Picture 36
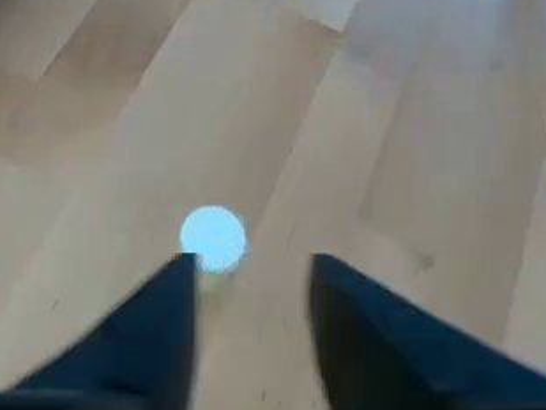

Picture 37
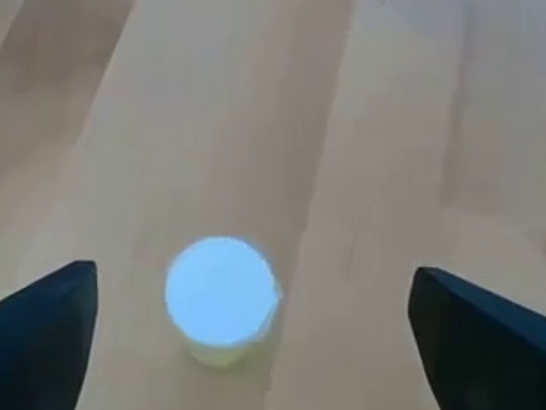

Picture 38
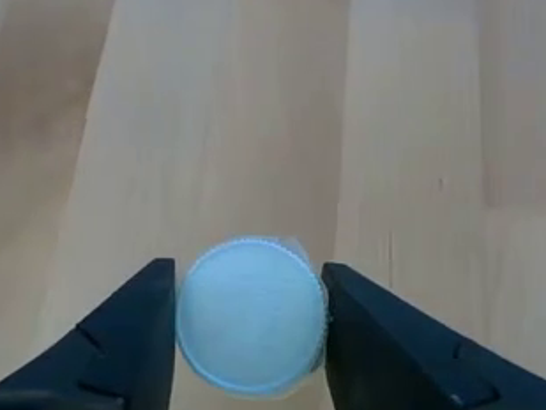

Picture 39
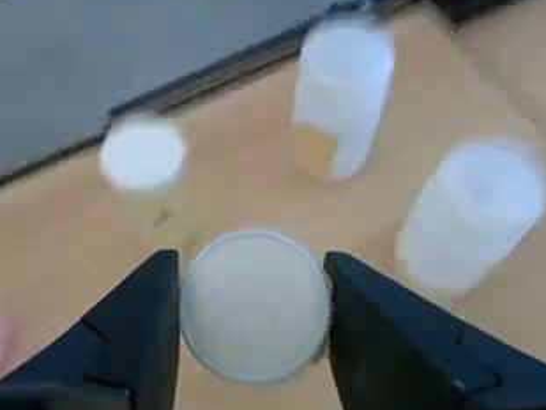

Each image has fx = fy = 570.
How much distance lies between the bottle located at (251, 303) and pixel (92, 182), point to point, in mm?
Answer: 159 mm
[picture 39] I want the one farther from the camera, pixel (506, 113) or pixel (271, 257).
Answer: pixel (506, 113)
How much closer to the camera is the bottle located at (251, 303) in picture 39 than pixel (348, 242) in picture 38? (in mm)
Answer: 91 mm
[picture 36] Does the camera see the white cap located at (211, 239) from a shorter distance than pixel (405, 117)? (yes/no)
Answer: yes
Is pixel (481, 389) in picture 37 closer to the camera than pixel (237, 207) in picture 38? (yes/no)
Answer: yes
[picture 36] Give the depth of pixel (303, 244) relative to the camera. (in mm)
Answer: 304 mm
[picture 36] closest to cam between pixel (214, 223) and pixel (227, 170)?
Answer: pixel (214, 223)
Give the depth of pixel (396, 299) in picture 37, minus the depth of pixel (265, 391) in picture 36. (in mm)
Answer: -67 mm
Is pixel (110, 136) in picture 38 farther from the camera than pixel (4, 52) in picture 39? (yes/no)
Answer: no
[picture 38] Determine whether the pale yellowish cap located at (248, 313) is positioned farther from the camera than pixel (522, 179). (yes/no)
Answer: no
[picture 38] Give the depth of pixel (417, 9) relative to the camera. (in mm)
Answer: 221 mm
